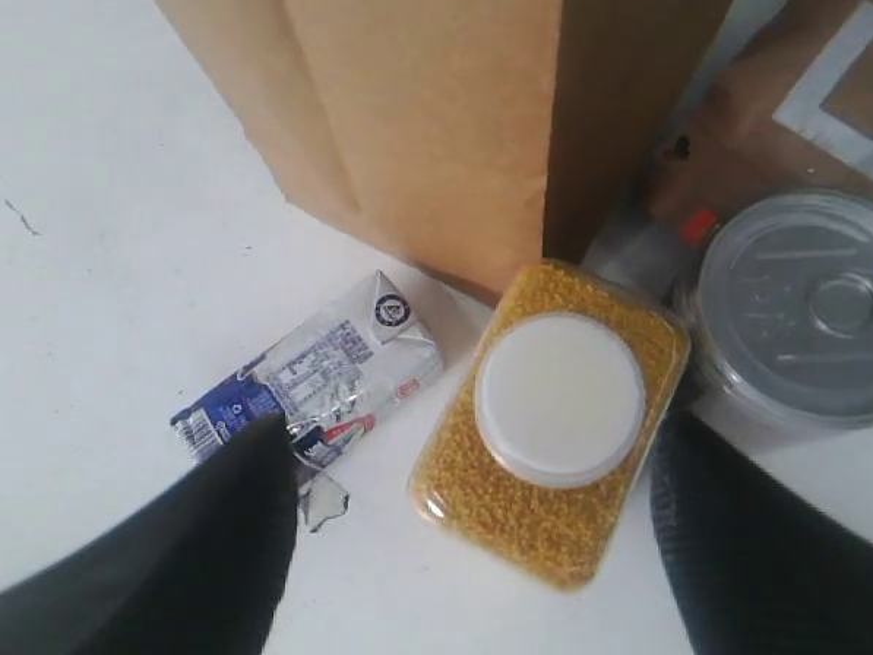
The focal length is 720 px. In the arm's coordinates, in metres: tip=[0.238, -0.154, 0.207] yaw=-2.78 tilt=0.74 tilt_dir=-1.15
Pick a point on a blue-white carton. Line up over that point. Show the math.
Blue-white carton: at (315, 377)
Spot straight below the gripper: (489, 498)
Error right in the picture ≈ -0.070 m
Error up in the picture ≈ 0.052 m
Picture right, in the arm's axes = (cos(yaw), sin(yaw)) = (cos(-2.78), sin(-2.78)) = (-0.935, -0.354)
Picture up, in the arm's axes = (-sin(yaw), cos(yaw)) = (0.354, -0.935)
Move = error right · picture right + error up · picture up = -0.070 · (-0.935, -0.354) + 0.052 · (0.354, -0.935) = (0.084, -0.024) m
Target = tip + move = (0.238, -0.154) + (0.084, -0.024) = (0.322, -0.178) m
Length of the move = √(0.084² + (-0.024)²) = 0.087 m
Already lined up (within 0.02 m)? 0.087 ≥ 0.02, so no
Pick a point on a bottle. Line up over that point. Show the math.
Bottle: at (552, 421)
Spot straight below the gripper: (489, 498)
Error right in the picture ≈ 0.016 m
Error up in the picture ≈ 0.015 m
Picture right, in the arm's axes = (cos(yaw), sin(yaw)) = (cos(-2.78), sin(-2.78)) = (-0.935, -0.354)
Picture up, in the arm's axes = (-sin(yaw), cos(yaw)) = (0.354, -0.935)
Move = error right · picture right + error up · picture up = 0.016 · (-0.935, -0.354) + 0.015 · (0.354, -0.935) = (-0.010, -0.020) m
Target = tip + move = (0.238, -0.154) + (-0.010, -0.020) = (0.228, -0.174) m
Length of the move = √((-0.010)² + (-0.020)²) = 0.022 m
Already lined up (within 0.02 m)? 0.022 ≥ 0.02, so no
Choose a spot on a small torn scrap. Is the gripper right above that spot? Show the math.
Small torn scrap: at (323, 496)
Spot straight below the gripper: (489, 498)
Error right in the picture ≈ -0.076 m
Error up in the picture ≈ 0.012 m
Picture right, in the arm's axes = (cos(yaw), sin(yaw)) = (cos(-2.78), sin(-2.78)) = (-0.935, -0.354)
Picture up, in the arm's axes = (-sin(yaw), cos(yaw)) = (0.354, -0.935)
Move = error right · picture right + error up · picture up = -0.076 · (-0.935, -0.354) + 0.012 · (0.354, -0.935) = (0.075, 0.016) m
Target = tip + move = (0.238, -0.154) + (0.075, 0.016) = (0.313, -0.138) m
Length of the move = √(0.075² + 0.016²) = 0.077 m
Lined up (within 0.02 m)? 0.077 ≥ 0.02, so no
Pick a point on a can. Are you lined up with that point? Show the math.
Can: at (812, 312)
Spot straight below the gripper: (489, 498)
Error right in the picture ≈ 0.098 m
Error up in the picture ≈ 0.055 m
Picture right, in the arm's axes = (cos(yaw), sin(yaw)) = (cos(-2.78), sin(-2.78)) = (-0.935, -0.354)
Picture up, in the arm's axes = (-sin(yaw), cos(yaw)) = (0.354, -0.935)
Move = error right · picture right + error up · picture up = 0.098 · (-0.935, -0.354) + 0.055 · (0.354, -0.935) = (-0.072, -0.086) m
Target = tip + move = (0.238, -0.154) + (-0.072, -0.086) = (0.166, -0.240) m
Length of the move = √((-0.072)² + (-0.086)²) = 0.112 m
Lined up (within 0.02 m)? 0.112 ≥ 0.02, so no
